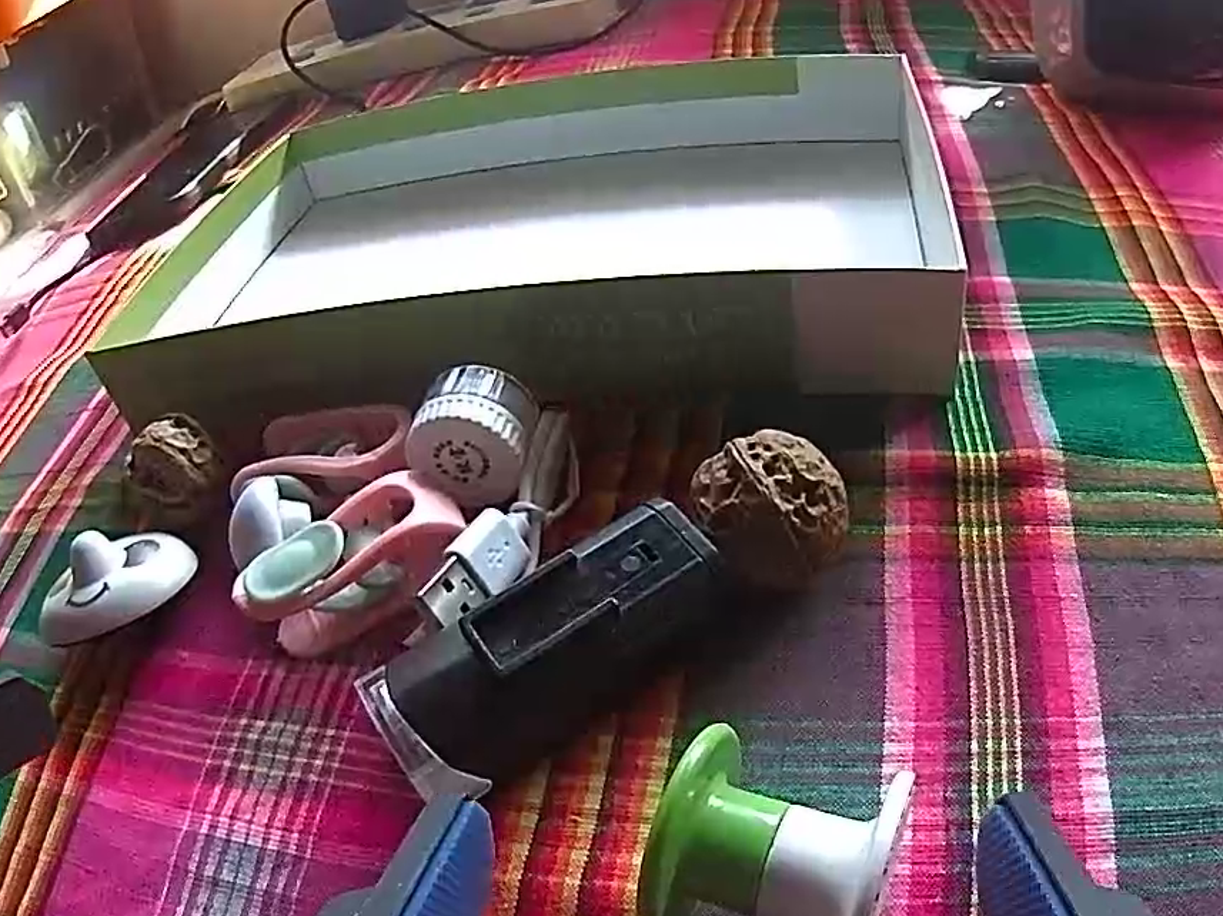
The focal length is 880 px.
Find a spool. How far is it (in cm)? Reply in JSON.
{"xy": [775, 861], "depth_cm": 11.1}
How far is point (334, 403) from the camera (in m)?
0.21
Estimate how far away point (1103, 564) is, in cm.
16.4
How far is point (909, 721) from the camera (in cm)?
14.9
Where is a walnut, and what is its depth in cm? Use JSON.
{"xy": [768, 500], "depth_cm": 15.4}
